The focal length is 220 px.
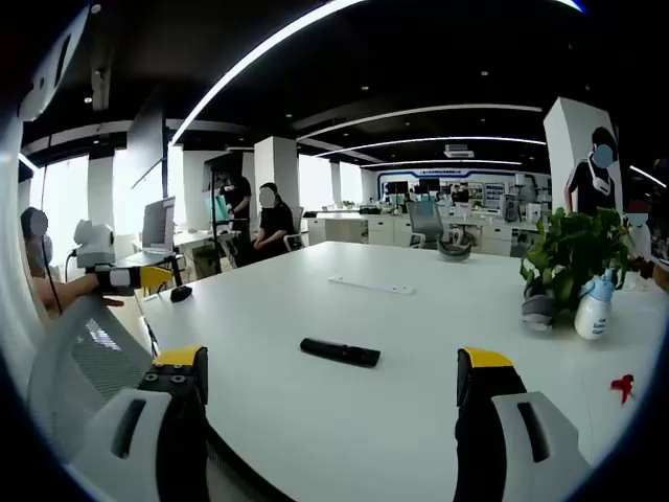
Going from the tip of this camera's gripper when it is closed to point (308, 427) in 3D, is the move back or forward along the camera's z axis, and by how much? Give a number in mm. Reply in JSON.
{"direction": "forward", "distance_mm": 87}

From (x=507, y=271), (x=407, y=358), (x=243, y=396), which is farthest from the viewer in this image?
(x=507, y=271)

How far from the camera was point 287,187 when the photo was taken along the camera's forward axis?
4.64 meters

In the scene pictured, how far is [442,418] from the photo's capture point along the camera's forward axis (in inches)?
7.76

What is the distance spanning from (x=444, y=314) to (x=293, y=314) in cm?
37.3

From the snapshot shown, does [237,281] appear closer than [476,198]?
Yes

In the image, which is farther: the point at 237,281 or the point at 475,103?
the point at 475,103

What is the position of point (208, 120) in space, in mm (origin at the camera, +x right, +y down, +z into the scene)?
(-2324, -2427, 3102)

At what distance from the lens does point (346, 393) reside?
274mm

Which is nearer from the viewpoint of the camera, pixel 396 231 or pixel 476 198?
pixel 396 231

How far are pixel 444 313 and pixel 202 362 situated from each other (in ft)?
1.70

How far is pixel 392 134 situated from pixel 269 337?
17.698 ft

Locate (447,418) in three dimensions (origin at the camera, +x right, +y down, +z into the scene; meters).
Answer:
(0.152, 0.222, 0.194)

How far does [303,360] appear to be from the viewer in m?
0.36

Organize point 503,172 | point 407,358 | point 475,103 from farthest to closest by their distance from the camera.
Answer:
point 503,172 → point 475,103 → point 407,358

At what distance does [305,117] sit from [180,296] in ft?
13.62

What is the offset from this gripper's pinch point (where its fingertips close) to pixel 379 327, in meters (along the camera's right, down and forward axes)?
(0.091, 0.112, 0.318)

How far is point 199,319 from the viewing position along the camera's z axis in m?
0.49

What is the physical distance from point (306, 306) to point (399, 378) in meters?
0.33

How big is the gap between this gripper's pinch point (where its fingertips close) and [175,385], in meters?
0.10

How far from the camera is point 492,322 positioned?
384 millimetres

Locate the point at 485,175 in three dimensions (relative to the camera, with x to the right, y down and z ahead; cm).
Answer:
(422.3, -207.6, 472.9)

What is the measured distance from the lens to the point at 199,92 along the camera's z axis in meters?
2.17

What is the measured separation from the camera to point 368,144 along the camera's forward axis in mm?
5184

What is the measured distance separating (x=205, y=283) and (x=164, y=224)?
1.083ft

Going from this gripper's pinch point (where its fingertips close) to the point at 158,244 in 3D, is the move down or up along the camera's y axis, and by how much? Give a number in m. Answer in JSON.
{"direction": "up", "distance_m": 0.082}

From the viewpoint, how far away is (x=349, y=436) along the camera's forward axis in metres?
0.20
